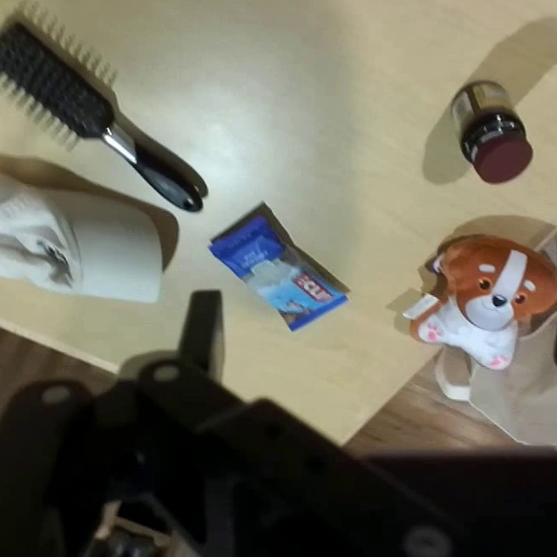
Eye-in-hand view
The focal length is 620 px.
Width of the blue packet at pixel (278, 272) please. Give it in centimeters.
approximately 6.0 centimeters
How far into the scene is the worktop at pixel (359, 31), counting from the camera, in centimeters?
approximately 48.6 centimeters
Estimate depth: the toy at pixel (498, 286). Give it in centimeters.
approximately 55.2 centimeters
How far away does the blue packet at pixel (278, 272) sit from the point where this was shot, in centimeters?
approximately 61.2 centimeters
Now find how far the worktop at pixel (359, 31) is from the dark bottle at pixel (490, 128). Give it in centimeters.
approximately 13.0 centimeters
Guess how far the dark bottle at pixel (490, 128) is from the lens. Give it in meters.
approximately 0.440 meters
